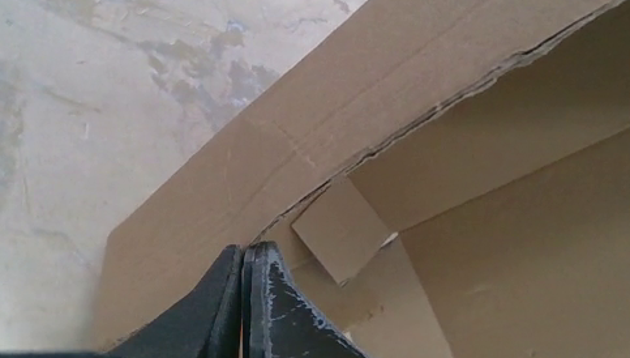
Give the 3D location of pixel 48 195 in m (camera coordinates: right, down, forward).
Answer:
(-0.138, 0.008, 0.282)

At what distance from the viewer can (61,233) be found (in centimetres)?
27.9

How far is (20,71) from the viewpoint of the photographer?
0.293m

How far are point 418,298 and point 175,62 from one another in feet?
0.734

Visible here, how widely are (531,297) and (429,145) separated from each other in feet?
0.337

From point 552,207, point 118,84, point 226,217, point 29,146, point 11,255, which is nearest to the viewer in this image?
point 226,217

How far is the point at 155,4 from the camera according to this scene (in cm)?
38.1

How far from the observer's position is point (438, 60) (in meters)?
0.137

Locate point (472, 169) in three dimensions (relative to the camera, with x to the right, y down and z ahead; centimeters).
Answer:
(9.0, -0.6, 32.5)

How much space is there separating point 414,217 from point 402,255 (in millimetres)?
27

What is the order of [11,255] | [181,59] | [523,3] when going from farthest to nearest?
1. [181,59]
2. [11,255]
3. [523,3]

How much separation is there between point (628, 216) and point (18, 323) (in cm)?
29.8

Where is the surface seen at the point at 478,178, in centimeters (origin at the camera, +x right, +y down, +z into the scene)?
(9.4, -0.1, 33.0)

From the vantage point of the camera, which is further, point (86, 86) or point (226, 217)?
point (86, 86)

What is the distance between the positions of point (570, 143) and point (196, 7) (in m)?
0.271

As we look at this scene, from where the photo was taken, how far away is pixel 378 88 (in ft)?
0.491

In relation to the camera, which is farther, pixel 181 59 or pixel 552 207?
pixel 181 59

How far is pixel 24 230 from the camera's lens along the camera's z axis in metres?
0.266

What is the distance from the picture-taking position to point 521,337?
0.330 m

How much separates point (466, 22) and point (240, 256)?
0.079 m

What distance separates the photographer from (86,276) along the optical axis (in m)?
0.280

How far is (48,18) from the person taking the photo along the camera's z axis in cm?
31.7

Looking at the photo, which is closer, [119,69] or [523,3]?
[523,3]
